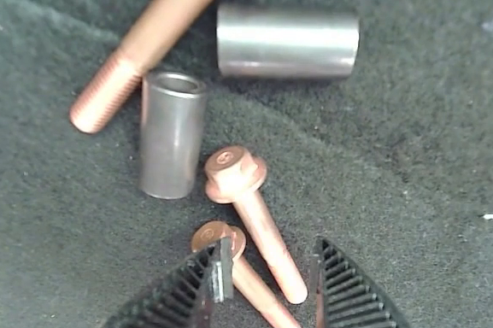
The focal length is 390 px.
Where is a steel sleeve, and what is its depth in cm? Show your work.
Pixel: (173, 137)
Edge pixels: (168, 199), (175, 72)
Span in pixels = √((175 − 168)² + (199 − 72)²) = 127 px
True span ≈ 4.0 cm
Depth = focal length × true span ÷ span in pixels = 390 × 4.0 ÷ 127 = 12.3 cm
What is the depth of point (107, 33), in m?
0.11
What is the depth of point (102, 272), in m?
0.16
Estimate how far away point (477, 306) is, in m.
0.15
